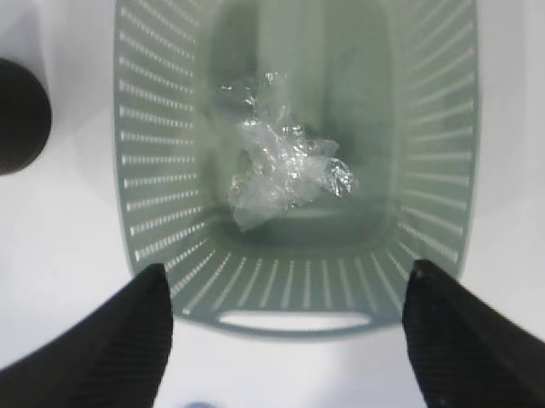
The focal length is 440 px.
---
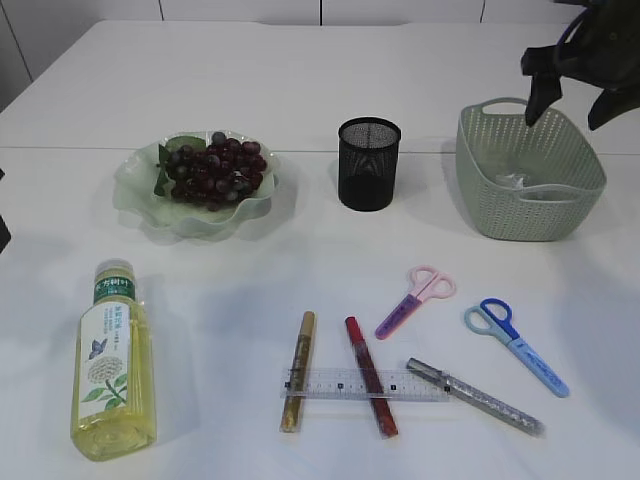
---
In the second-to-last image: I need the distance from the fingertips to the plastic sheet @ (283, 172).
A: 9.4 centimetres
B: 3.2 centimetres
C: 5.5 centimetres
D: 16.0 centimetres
D
